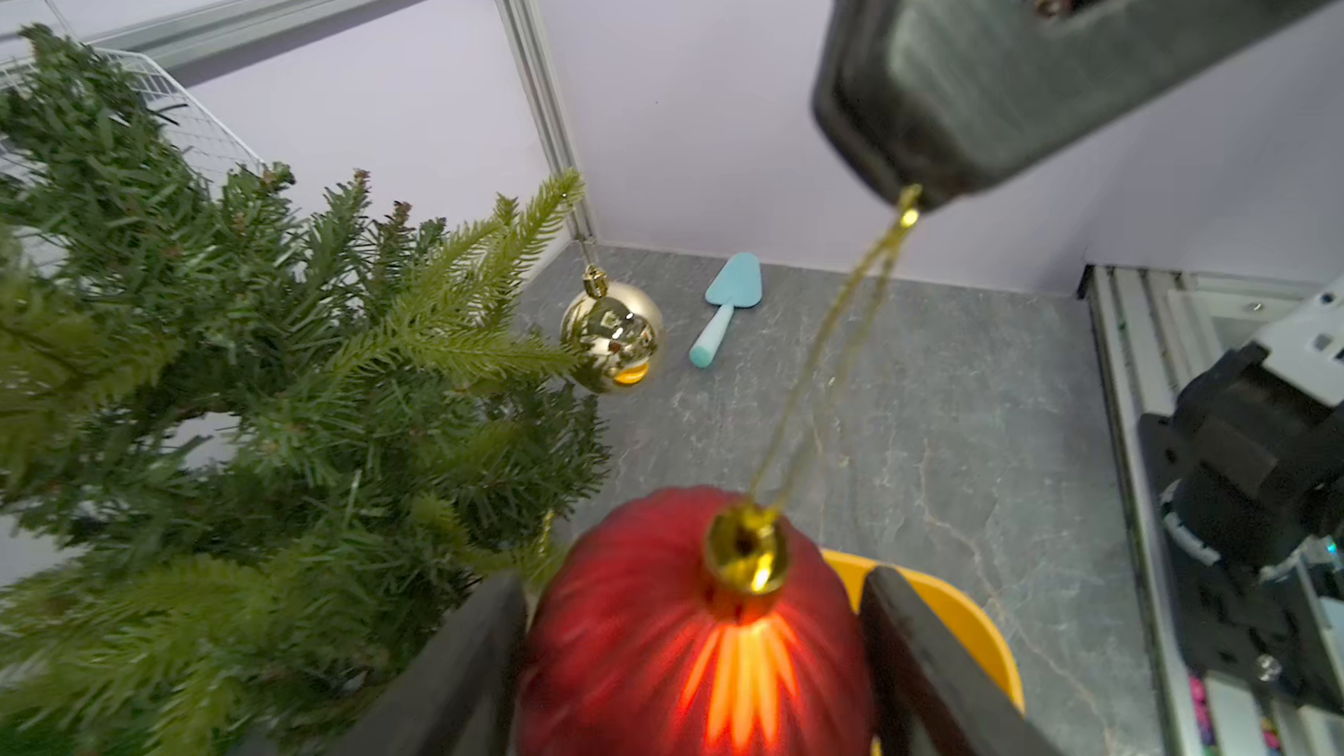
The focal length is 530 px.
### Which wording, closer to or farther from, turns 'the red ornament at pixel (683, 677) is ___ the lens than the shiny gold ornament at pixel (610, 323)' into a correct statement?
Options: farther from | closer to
closer to

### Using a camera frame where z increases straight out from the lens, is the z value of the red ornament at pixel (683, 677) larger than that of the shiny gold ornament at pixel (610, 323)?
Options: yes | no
no

